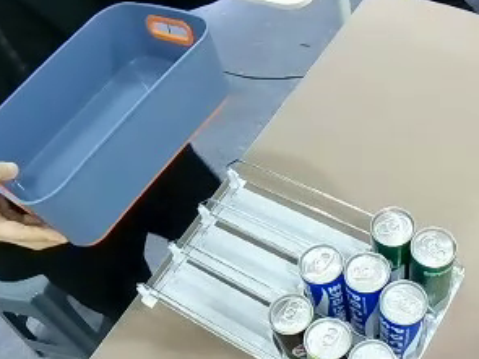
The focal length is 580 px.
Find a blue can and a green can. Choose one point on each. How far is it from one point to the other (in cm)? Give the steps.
Blue can: at (403, 301), depth ≈ 59.1 cm
Green can: at (431, 263), depth ≈ 60.5 cm
Gap in the image plane ≈ 5.3 cm
Depth gap = 60.5 − 59.1 = 1.4 cm
Total distance = √(gap in the image plane² + depth gap²) = √(5.3² + 1.4²) = 5.5 cm
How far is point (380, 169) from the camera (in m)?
0.847
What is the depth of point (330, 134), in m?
0.903
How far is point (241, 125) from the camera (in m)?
2.203
